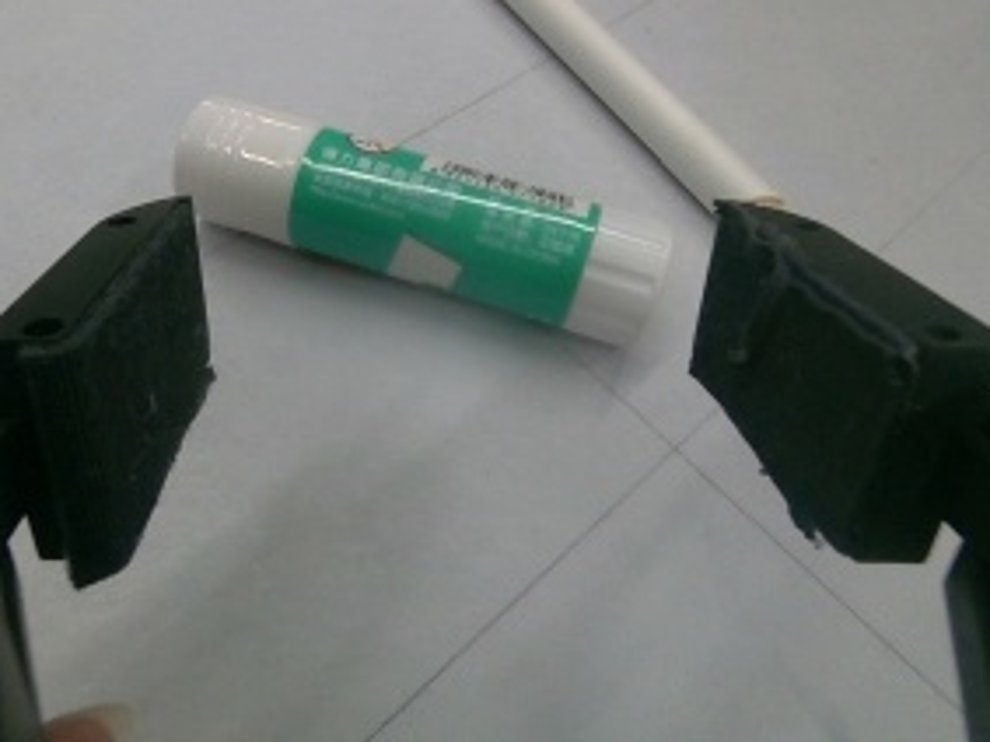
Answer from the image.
At its longest, the green label @ x=442, y=225 measures roughly 5.5 cm.
The photo places the green label @ x=442, y=225 at a depth of 14.1 cm.
The green label @ x=442, y=225 is roughly 2.2 cm across.
A string stretched from the green label @ x=442, y=225 to the smooth white paper tube @ x=697, y=155 would measure 6.8 cm.
